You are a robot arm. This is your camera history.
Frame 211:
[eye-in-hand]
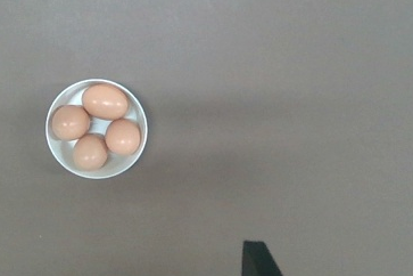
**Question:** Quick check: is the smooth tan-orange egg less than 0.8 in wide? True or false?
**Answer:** false

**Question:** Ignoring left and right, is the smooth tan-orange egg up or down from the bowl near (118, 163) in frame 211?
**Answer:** up

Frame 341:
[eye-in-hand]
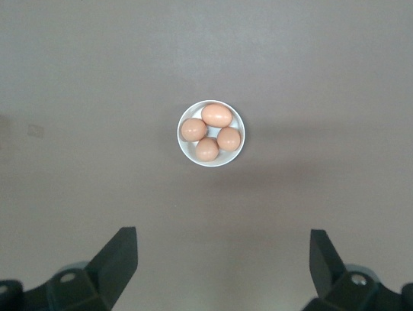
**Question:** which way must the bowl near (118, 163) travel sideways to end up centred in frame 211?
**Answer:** right

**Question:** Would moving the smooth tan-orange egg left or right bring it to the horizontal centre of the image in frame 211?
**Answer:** right

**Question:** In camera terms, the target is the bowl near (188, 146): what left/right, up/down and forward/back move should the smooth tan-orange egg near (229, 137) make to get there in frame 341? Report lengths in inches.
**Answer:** left 3.0 in, then down 0.7 in, then forward 0.7 in

